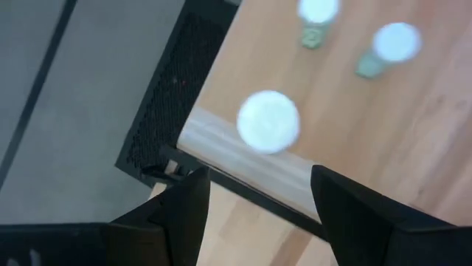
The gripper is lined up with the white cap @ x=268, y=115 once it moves 0.4 inches right and 0.4 inches up.
